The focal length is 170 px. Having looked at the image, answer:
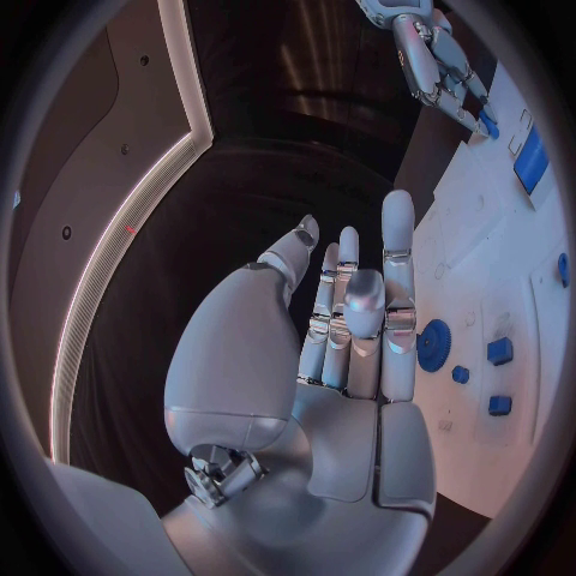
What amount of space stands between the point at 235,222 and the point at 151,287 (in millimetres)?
646

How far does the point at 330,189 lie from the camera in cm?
81.6

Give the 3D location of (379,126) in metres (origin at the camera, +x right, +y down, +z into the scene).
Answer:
(0.531, -0.771, 0.703)

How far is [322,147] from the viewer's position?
94.8cm

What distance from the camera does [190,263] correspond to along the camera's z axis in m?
0.814

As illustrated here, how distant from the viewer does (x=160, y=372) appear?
0.637 m

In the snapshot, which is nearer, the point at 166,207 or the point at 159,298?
the point at 159,298

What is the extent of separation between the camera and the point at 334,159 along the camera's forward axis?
89.2 cm

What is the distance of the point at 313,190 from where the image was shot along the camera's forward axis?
82.8 cm

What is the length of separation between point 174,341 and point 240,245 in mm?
515

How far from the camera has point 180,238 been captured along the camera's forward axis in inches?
35.39

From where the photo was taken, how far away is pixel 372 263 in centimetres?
65.8

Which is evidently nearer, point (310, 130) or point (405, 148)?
point (405, 148)

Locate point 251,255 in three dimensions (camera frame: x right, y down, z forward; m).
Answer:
(-0.186, -0.127, 0.756)

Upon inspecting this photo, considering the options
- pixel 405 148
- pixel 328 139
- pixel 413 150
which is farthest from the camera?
pixel 328 139

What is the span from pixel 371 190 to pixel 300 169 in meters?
0.429

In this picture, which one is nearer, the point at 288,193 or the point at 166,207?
the point at 288,193

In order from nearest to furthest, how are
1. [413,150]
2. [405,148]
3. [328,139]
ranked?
1. [413,150]
2. [405,148]
3. [328,139]

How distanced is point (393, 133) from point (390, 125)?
43 mm

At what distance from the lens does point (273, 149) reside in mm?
1020

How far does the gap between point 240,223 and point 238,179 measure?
0.346 m

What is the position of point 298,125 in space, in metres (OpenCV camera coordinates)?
(0.054, -0.920, 0.934)

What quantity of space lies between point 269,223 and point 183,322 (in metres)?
0.591
